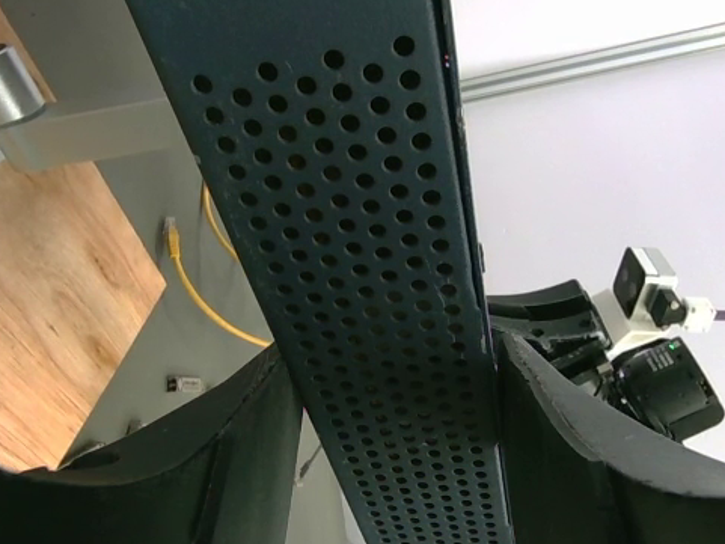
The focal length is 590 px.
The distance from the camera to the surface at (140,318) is 50.8 cm.
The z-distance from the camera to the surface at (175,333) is 57.1 cm.
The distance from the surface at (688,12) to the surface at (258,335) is 79.1 cm.
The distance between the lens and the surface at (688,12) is 86.0 cm.
